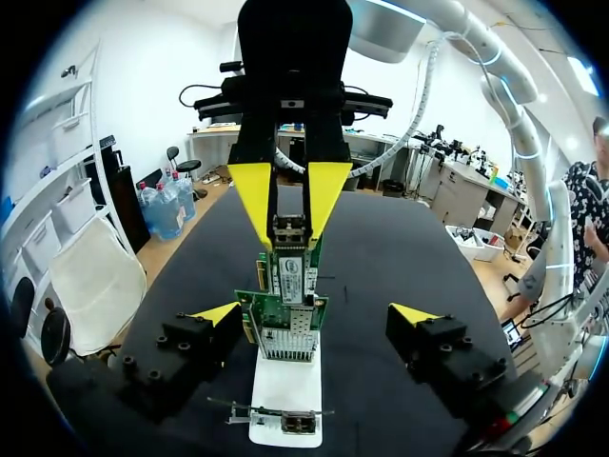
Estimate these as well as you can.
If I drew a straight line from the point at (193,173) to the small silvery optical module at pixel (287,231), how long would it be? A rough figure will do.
roughly 297 cm
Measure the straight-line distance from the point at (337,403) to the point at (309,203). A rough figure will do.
roughly 23 cm
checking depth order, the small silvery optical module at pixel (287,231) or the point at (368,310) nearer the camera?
the small silvery optical module at pixel (287,231)
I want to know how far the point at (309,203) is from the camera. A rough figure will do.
roughly 12 cm
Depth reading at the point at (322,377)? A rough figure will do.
roughly 20 cm
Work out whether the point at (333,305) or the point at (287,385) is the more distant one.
the point at (333,305)
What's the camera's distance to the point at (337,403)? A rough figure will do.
roughly 17 cm
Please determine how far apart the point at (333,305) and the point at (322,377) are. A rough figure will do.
roughly 12 cm
